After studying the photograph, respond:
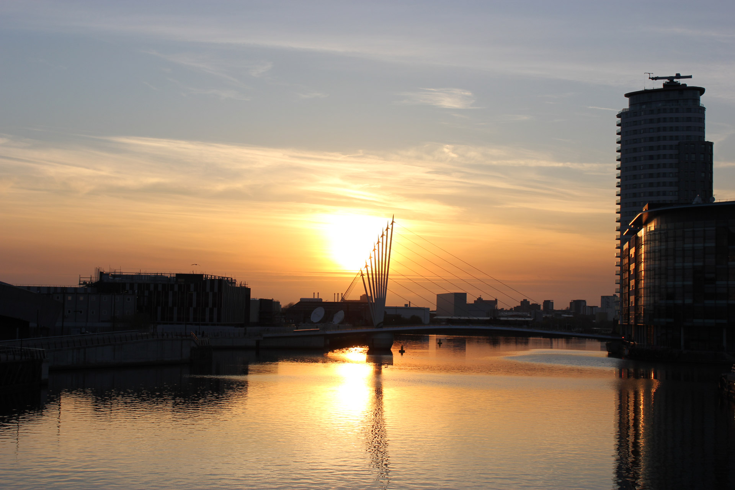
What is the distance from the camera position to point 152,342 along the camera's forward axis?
76625mm

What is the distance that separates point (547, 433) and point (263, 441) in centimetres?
1573

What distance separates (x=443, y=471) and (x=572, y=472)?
563 cm

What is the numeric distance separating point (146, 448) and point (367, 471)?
11133mm

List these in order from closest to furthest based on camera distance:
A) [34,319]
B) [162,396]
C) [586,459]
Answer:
[586,459] → [162,396] → [34,319]

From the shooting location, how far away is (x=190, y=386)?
6006cm

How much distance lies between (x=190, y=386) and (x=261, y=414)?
52.3ft

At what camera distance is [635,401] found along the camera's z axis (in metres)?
54.0

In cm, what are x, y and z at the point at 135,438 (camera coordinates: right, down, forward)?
(-1187, 989, 3669)

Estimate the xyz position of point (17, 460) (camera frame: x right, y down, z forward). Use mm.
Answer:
(-15278, 9407, 31297)

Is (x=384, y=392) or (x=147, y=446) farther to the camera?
(x=384, y=392)

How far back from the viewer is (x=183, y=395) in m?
53.6

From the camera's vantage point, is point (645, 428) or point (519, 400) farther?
point (519, 400)

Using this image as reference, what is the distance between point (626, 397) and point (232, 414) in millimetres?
30665

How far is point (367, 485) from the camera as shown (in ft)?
94.2

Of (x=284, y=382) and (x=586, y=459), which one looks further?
(x=284, y=382)

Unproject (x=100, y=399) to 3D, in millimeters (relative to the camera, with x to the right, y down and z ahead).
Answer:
(-18628, 10761, 49906)

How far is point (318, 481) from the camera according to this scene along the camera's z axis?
29.2m

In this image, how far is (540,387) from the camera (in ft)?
209

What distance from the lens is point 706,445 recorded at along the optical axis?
1437 inches

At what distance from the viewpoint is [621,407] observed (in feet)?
166

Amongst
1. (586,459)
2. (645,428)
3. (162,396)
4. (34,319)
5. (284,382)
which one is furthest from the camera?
(34,319)

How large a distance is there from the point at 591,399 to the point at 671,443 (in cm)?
1794
